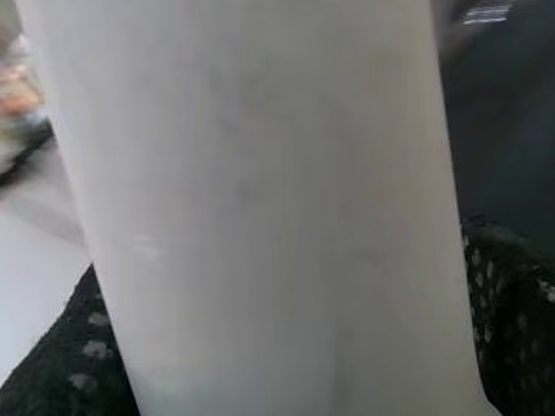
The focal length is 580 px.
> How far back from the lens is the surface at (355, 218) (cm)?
5
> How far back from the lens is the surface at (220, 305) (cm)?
5
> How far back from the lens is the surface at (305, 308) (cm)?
5
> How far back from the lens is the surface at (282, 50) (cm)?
5
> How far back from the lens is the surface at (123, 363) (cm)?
6
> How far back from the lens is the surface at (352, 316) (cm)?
6
